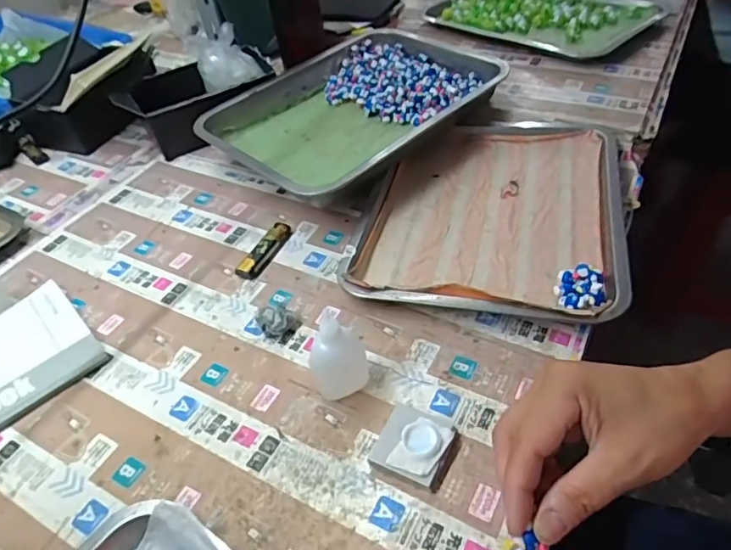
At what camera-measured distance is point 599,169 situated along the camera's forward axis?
0.577 metres

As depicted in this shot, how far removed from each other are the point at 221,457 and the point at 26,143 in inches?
23.76

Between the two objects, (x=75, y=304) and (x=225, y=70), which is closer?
(x=75, y=304)

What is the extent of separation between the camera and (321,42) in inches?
31.15

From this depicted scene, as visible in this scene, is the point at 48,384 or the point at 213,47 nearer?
the point at 48,384

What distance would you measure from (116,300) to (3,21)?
0.748 m

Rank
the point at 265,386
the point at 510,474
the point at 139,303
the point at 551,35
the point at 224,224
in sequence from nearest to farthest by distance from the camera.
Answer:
1. the point at 510,474
2. the point at 265,386
3. the point at 139,303
4. the point at 224,224
5. the point at 551,35

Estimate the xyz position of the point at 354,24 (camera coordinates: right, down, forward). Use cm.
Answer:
(-1.6, -36.9, 77.6)

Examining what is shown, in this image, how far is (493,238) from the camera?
21.26 inches

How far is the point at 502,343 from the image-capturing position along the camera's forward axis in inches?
17.85

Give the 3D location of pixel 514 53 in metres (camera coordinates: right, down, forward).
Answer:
(0.211, -0.314, 0.738)

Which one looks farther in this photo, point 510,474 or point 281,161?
point 281,161

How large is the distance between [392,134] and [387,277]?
0.753ft

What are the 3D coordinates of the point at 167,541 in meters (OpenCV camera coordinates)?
(-0.128, 0.172, 0.359)

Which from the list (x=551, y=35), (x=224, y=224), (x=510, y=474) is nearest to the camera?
(x=510, y=474)

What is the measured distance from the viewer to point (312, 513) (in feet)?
1.228

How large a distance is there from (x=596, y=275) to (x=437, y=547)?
0.857 ft

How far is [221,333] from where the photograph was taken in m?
0.502

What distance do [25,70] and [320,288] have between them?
59.1 cm

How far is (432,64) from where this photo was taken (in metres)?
0.702

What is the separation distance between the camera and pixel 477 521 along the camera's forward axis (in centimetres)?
35.6

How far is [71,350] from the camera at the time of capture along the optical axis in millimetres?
501

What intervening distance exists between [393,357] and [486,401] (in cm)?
8.7
